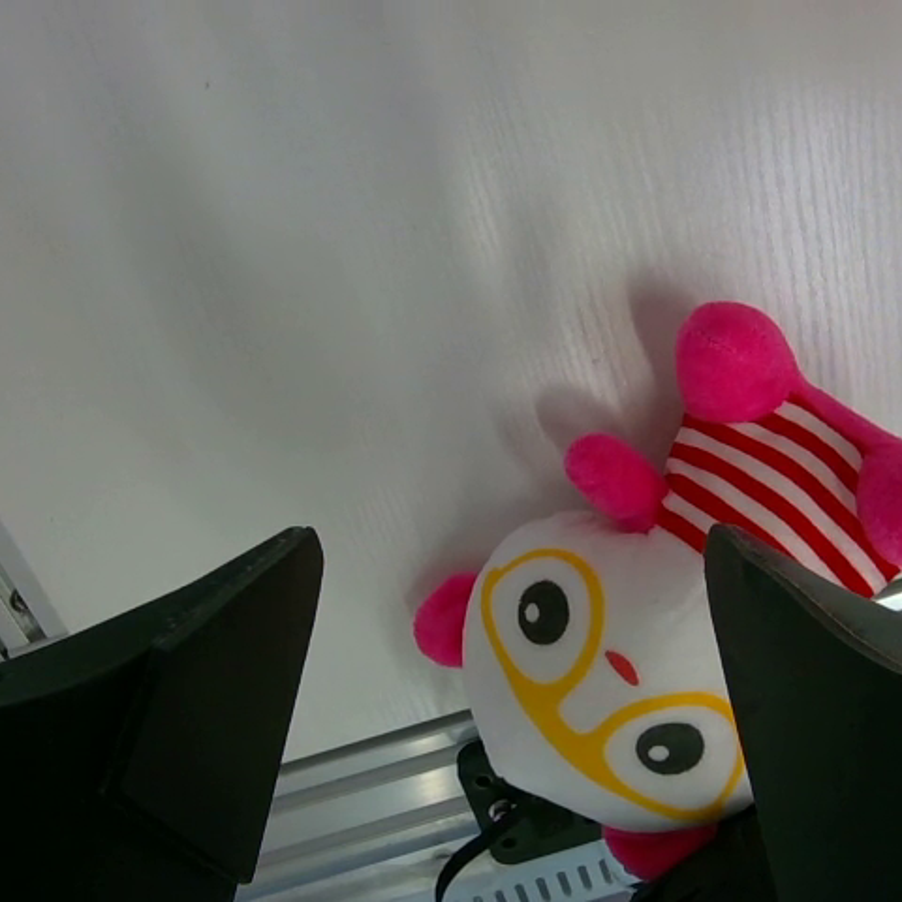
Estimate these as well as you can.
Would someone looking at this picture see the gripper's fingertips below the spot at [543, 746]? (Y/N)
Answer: N
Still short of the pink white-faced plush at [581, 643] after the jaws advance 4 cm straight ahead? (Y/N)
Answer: N
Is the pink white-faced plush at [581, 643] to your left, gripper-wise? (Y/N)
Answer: N
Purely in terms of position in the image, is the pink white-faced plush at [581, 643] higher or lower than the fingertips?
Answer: lower
